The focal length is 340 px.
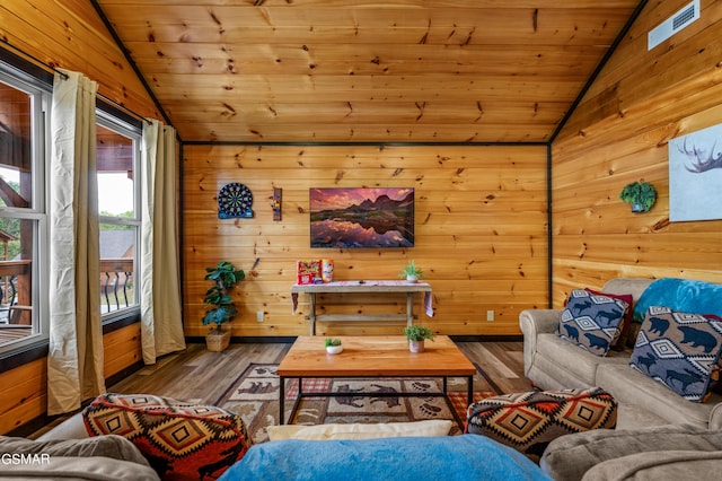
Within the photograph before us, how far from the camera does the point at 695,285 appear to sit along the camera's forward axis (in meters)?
2.11

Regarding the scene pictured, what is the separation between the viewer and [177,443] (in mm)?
756

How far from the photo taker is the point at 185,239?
411 centimetres

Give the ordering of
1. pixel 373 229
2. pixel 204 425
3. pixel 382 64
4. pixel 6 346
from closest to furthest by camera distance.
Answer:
pixel 204 425, pixel 6 346, pixel 382 64, pixel 373 229

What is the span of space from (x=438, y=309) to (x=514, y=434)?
3.40m

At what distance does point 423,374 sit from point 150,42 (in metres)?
3.57

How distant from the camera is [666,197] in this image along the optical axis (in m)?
2.55

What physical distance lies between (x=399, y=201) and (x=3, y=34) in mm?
3403

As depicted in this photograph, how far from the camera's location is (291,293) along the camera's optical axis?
12.3 ft

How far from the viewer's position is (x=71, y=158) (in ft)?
7.78

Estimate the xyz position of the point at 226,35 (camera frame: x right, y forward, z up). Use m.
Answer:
(-1.19, 2.98, 1.80)

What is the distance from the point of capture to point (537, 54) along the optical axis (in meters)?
3.14

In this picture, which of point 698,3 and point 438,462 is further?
point 698,3

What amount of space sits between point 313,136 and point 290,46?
1080 millimetres

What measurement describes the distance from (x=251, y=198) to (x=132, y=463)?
145 inches

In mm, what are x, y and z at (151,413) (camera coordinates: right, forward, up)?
(-493, 795, -408)

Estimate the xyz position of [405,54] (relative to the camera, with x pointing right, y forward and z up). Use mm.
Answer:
(412, 3121, 1714)

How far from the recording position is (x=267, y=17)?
2854mm

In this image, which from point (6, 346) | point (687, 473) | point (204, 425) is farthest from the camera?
point (6, 346)

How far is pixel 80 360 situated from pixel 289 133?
2.87m

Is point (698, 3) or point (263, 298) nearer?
point (698, 3)

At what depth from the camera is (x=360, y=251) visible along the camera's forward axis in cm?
412

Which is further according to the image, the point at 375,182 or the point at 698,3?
the point at 375,182
